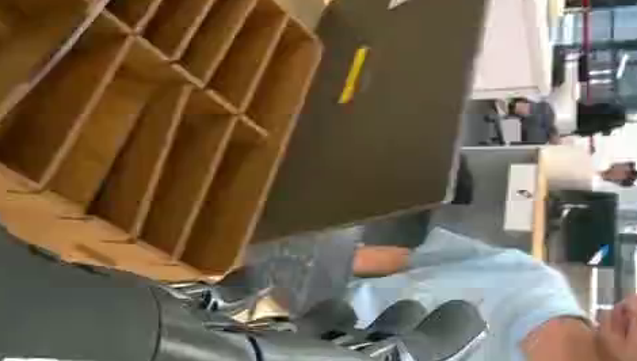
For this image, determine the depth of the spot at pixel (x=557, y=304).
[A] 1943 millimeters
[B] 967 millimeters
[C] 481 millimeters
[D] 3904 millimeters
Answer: B
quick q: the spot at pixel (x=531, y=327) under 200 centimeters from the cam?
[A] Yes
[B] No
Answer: A
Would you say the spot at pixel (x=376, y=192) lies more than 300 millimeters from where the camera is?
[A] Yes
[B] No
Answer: A
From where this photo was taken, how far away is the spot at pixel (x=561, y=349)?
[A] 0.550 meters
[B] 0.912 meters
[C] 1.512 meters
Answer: B
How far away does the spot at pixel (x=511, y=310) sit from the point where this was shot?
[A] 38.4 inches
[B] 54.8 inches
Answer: A
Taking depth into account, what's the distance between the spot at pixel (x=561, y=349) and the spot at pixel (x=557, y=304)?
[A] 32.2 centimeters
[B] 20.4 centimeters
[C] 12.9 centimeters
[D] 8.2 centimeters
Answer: D
